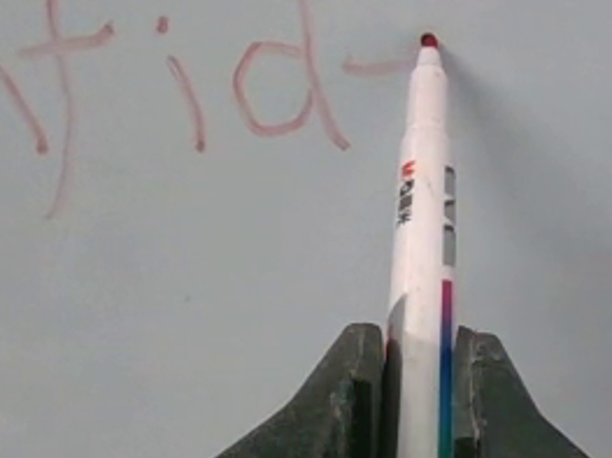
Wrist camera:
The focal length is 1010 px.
(1) The point at (582, 145) vs the point at (343, 368), which is nearer the lens?
Solution: The point at (343, 368).
(2) What's the length of the vector from the point at (361, 414) to the point at (580, 242)?
Solution: Approximately 13.1cm.
(3) What's the depth of the point at (189, 31) in this frame?
Solution: Approximately 20.3cm.
(4) how far away is the point at (361, 414) from the camera in this shot
Solution: Approximately 11.6cm.
(5) How far is the point at (189, 31) away from the point at (33, 389)?
Solution: Approximately 10.4cm.
